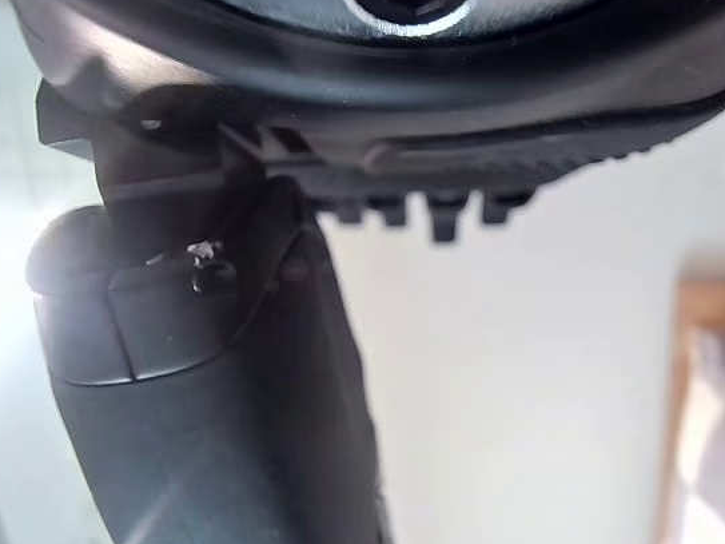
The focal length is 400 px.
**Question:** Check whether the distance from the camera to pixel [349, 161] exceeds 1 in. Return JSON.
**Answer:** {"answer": true}

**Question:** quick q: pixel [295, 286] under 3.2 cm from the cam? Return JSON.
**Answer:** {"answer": false}

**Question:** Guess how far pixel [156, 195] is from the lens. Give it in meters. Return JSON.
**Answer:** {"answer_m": 0.057}

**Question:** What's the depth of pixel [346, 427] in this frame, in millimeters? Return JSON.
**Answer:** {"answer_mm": 71}

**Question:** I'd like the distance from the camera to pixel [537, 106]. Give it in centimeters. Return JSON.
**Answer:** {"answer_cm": 5.2}

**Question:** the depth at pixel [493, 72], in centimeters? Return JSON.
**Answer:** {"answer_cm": 4.8}

